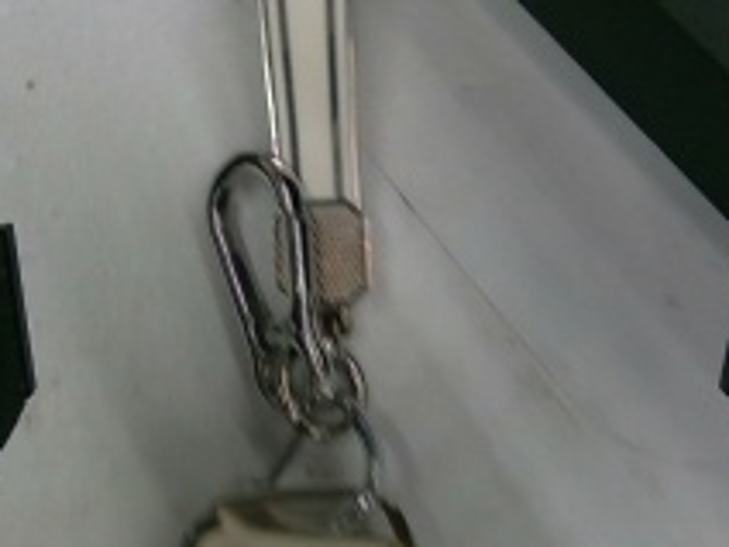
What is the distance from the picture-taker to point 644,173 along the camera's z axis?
0.142 metres

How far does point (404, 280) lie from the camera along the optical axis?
0.138 meters

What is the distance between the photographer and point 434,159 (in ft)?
0.465

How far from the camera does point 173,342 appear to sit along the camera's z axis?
0.422 feet

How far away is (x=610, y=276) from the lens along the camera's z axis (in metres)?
0.139

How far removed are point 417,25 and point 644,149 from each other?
0.160ft

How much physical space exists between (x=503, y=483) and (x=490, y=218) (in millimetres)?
46

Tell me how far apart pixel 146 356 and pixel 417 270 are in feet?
0.166

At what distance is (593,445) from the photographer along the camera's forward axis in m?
0.134

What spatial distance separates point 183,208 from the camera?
133 mm

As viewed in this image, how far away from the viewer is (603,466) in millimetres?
134

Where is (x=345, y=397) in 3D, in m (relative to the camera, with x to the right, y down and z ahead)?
(-0.004, 0.021, 0.129)

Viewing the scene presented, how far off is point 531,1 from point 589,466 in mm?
86

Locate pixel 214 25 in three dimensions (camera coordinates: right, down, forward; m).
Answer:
(-0.029, -0.048, 0.140)

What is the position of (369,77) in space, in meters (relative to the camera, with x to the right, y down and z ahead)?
(0.001, -0.038, 0.144)

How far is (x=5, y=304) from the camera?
3.36 inches

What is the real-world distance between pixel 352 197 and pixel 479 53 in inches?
1.52
